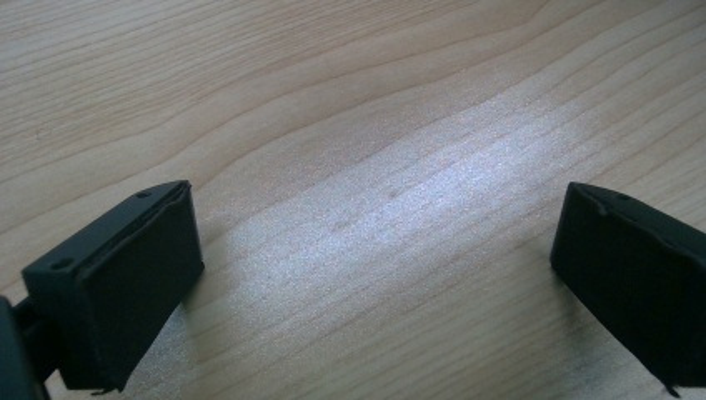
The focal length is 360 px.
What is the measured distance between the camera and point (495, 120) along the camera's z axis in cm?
11.7

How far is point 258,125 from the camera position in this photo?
115mm

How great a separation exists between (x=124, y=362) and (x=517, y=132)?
11.8 cm

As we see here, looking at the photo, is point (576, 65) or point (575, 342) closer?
point (575, 342)

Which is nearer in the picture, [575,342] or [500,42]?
[575,342]

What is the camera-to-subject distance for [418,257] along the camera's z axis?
0.10m

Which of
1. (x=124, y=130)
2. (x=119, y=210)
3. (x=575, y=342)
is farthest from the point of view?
(x=124, y=130)

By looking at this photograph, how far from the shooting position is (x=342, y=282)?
0.10 m

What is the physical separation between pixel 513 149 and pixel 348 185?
53 millimetres

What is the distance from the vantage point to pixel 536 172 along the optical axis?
0.361 feet

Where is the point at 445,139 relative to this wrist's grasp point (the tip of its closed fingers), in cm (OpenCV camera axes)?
(2.4, -1.5, 0.6)

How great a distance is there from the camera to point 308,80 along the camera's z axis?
122 mm

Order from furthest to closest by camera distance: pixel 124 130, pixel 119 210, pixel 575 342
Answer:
pixel 124 130
pixel 575 342
pixel 119 210

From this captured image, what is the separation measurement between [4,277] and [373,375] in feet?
0.33

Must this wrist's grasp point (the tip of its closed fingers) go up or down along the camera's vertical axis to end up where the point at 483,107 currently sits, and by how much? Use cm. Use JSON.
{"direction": "up", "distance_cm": 2.6}

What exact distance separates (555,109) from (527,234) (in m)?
0.05

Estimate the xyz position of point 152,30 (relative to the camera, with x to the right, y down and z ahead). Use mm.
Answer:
(-72, -61, 129)

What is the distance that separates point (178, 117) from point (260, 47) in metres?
0.04

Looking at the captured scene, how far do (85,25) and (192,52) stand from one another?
42 millimetres

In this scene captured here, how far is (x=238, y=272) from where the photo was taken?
97 mm

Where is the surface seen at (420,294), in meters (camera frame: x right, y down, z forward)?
(0.018, 0.025, 0.096)

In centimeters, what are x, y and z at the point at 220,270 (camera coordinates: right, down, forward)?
(-3.6, 1.9, 9.7)

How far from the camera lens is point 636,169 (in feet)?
0.36

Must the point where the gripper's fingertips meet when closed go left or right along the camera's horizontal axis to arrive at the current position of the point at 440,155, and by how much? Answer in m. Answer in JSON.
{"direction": "right", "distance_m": 0.022}

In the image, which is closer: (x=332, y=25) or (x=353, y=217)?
(x=353, y=217)

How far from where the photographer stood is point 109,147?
0.11 metres

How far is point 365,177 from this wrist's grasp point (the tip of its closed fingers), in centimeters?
0.2
